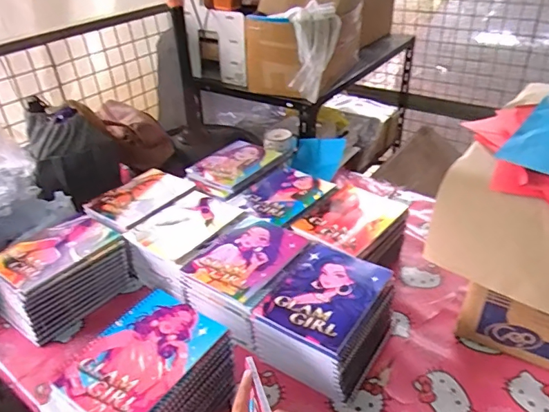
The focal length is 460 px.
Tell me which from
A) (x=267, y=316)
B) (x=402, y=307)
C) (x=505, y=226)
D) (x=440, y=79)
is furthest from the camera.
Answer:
(x=440, y=79)

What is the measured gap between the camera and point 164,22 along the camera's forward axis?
152.1 centimetres

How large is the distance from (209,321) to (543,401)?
50.9 cm

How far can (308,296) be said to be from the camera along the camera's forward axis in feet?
2.376

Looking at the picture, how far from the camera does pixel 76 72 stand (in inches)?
47.83

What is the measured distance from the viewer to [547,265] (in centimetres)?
57.5

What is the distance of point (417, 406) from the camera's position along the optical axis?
2.240ft

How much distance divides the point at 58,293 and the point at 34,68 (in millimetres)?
627

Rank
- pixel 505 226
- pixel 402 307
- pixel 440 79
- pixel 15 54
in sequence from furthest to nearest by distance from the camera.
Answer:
1. pixel 440 79
2. pixel 15 54
3. pixel 402 307
4. pixel 505 226

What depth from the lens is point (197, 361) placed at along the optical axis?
24.04 inches

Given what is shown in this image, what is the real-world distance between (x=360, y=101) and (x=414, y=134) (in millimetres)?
280

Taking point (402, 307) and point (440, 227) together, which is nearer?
point (440, 227)

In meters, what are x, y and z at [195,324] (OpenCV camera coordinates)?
(-0.116, 0.173, 0.664)

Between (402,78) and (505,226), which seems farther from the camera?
(402,78)

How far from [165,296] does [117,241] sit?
8.71 inches

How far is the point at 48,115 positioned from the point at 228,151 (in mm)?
426

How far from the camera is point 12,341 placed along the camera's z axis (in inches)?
31.91

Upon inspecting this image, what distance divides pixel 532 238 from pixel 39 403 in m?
0.764

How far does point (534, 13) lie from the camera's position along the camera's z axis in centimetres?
160.5

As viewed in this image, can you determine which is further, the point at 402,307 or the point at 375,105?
the point at 375,105

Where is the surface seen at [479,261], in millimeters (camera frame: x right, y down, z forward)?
(283, 77, 629)

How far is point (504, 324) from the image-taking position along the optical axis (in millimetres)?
721

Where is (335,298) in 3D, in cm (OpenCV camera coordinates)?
(9.6, 14.6, 72.0)
